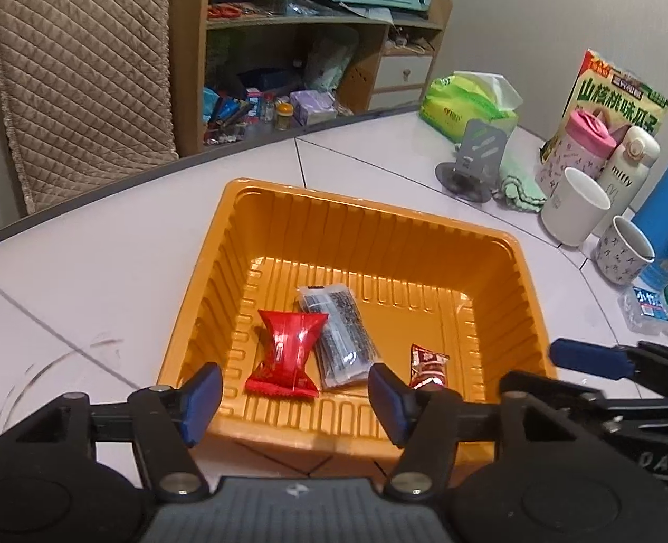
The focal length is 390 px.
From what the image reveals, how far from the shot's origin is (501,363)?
1.022 feet

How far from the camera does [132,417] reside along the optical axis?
3.18 inches

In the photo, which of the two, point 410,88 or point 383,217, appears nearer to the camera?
point 383,217

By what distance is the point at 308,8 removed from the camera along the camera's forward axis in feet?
2.90

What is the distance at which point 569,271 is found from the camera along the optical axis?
0.46 meters

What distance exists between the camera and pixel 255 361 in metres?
0.29

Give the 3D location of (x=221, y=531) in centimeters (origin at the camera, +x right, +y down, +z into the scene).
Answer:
(-1.6, 3.8, 4.7)

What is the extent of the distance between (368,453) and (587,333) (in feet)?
1.14

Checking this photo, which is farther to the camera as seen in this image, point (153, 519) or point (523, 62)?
point (523, 62)

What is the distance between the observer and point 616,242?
437 millimetres

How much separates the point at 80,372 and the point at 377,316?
0.25 m

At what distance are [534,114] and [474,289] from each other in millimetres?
1051

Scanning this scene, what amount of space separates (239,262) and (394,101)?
3.792 feet

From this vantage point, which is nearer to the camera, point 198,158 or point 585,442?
point 585,442

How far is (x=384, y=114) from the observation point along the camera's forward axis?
0.62m

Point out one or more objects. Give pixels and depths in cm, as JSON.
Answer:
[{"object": "white bench", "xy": [106, 268], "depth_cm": 31.3}]

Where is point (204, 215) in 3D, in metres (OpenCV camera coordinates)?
(-0.130, -0.058, 0.383)

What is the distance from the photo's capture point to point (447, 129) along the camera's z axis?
606 millimetres
